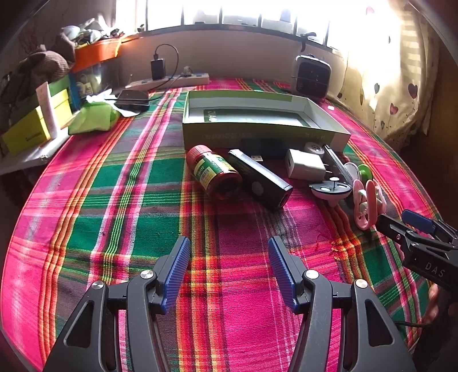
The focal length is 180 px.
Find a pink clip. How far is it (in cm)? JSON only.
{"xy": [367, 202], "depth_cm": 12.8}
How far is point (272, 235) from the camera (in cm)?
13.4
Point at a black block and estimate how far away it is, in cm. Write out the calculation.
Position in the image: (259, 179)
Edge pixels: (248, 189), (264, 166)
Apparent size = √((264 - 248)² + (189 - 166)²) = 28 px
Physical size ≈ 2.4 cm
Depth = focal length × physical size / apparent size = 180 × 2.4 / 28 = 15.4 cm
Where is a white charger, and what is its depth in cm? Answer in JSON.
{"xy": [304, 164], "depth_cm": 16.8}
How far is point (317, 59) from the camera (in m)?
0.341
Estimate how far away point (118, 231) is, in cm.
12.6
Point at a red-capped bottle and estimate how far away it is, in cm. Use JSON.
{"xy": [213, 170], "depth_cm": 13.5}
